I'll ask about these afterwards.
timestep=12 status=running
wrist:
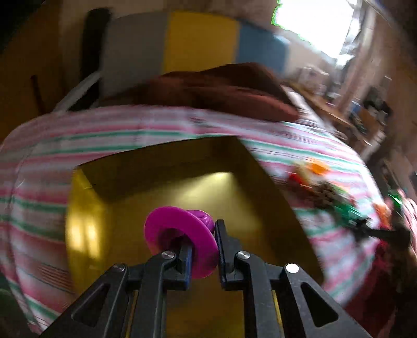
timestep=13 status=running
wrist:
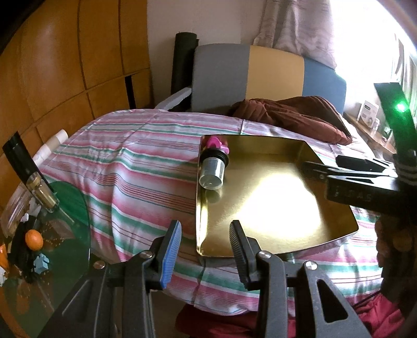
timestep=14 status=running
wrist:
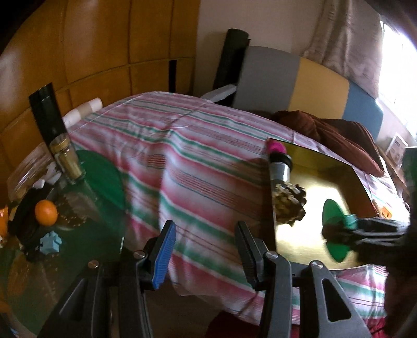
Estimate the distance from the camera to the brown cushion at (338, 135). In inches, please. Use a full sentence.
The brown cushion at (338, 135) appears at a camera distance of 17.4 inches.
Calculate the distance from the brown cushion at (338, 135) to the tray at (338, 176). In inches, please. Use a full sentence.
The segment joining the brown cushion at (338, 135) and the tray at (338, 176) has a length of 10.0 inches.
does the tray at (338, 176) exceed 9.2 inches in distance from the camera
yes
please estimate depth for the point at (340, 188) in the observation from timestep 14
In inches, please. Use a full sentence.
The range from the camera to the point at (340, 188) in the observation from timestep 14 is 12.2 inches.
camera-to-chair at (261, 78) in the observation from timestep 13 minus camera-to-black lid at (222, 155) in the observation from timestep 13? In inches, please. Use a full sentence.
Relative to the camera, the chair at (261, 78) in the observation from timestep 13 is deeper than the black lid at (222, 155) in the observation from timestep 13 by 20.7 inches.
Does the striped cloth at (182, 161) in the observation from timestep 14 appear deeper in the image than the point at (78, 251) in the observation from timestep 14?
yes
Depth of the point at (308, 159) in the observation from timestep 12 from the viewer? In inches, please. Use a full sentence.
Looking through the camera, the point at (308, 159) in the observation from timestep 12 is about 14.7 inches away.
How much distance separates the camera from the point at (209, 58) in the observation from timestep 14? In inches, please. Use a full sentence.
The estimated depth of the point at (209, 58) in the observation from timestep 14 from the camera is 44.1 inches.
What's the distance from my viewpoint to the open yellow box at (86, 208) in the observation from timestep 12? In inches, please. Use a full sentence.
The open yellow box at (86, 208) in the observation from timestep 12 appears at a camera distance of 7.4 inches.
